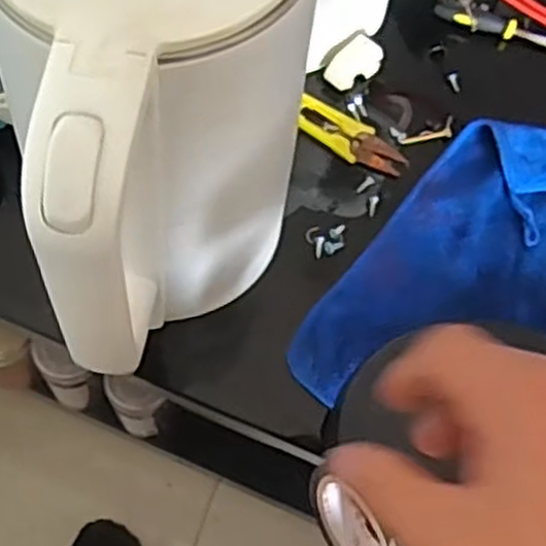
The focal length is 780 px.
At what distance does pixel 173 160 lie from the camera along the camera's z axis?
0.993 feet

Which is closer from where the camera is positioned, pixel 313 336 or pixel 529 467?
pixel 529 467

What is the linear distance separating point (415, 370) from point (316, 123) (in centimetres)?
23.8

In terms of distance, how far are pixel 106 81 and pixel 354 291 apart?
0.24 m

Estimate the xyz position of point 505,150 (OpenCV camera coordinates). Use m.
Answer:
(0.135, -0.071, 0.479)

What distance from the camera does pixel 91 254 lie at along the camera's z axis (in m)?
0.24

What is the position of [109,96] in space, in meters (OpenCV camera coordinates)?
(-0.049, -0.053, 0.235)

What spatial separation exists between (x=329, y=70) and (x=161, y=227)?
0.20 m

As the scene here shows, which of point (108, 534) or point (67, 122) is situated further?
point (108, 534)

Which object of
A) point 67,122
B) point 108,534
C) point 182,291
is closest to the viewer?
point 67,122

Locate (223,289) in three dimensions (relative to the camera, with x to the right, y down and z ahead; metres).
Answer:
(-0.027, 0.009, 0.420)

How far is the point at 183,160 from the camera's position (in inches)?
12.05

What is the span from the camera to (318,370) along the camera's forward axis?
0.42 m

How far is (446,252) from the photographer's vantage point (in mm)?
457

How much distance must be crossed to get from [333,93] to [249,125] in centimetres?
20.5

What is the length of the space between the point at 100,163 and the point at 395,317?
25.0cm

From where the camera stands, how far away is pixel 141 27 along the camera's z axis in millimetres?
247

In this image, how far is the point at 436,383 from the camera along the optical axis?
280mm

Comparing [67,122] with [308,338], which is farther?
[308,338]

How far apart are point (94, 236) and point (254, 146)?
0.11 metres

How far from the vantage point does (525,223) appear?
18.59 inches

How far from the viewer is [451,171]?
481 mm

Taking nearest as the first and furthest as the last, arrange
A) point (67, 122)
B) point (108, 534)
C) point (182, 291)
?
point (67, 122), point (182, 291), point (108, 534)
